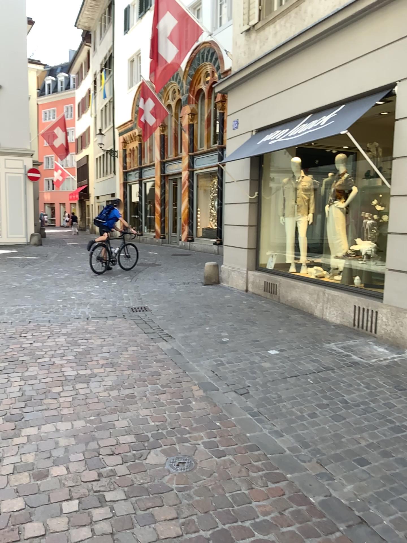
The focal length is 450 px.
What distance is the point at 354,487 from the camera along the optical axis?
253 cm

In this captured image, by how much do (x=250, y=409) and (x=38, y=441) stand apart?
153cm

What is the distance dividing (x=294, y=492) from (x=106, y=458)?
110 cm

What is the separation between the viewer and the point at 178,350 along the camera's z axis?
4875 millimetres

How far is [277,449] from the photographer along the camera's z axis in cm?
291

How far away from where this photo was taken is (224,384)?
13.0 ft

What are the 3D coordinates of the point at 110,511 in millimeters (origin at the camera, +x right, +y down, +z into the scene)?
(-462, 1185, 2229)

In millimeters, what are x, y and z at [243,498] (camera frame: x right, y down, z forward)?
(208, 1203, 2389)

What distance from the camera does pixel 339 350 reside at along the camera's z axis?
4.79 metres

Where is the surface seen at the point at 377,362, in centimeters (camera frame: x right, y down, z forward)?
(168, 90, 441)

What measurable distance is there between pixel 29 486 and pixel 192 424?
116 cm

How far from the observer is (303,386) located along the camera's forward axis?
3916mm

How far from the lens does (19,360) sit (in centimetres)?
435

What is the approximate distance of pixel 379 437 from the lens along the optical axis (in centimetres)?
308

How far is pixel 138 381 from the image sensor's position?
155 inches

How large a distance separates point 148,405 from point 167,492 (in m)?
1.11
